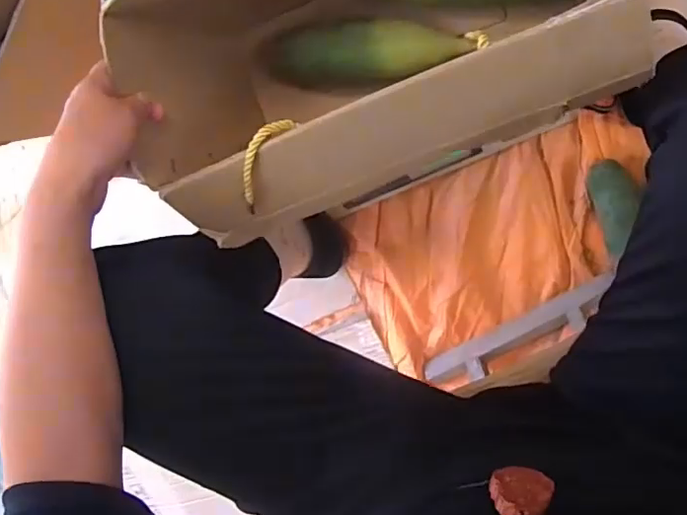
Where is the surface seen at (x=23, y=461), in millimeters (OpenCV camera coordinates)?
(-185, 120, 298)

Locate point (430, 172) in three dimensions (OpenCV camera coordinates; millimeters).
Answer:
(102, -100, 705)

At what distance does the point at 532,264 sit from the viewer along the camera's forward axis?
0.716 m

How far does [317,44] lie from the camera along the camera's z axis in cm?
57.2

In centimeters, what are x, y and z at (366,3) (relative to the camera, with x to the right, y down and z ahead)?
(1.8, -24.8, 55.7)

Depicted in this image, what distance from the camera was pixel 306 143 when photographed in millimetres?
383

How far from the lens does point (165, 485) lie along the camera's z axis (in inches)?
38.20

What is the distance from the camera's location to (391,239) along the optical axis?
745mm

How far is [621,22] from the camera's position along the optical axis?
1.057 feet

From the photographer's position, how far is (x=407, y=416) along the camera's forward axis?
1.503 ft

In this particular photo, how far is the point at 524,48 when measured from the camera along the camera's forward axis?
0.335 metres

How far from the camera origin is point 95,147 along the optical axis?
346 mm
